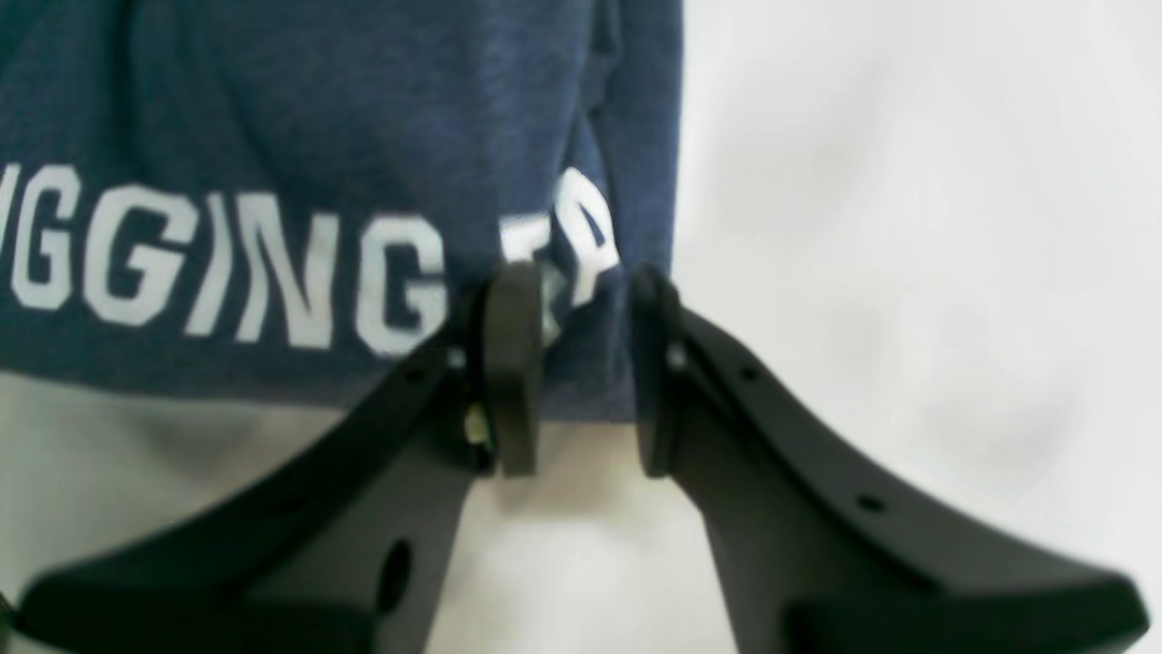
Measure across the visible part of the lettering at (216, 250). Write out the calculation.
Actual size ≈ 3.4 cm
Opposite edges: (202, 336), (224, 203)
Apparent size = √((224 - 202)² + (336 - 203)²) = 135 px
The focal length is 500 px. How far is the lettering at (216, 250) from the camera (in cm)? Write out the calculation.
Distance from the camera = focal length × actual size / apparent size = 500 × 3.4 / 135 = 12.6 cm
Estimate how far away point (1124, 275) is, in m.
0.134
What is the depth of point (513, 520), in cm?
14.2
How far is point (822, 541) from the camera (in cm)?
5.6
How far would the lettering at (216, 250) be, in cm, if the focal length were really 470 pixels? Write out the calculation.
Distance from the camera = focal length × actual size / apparent size = 470 × 3.4 / 135 = 11.8 cm
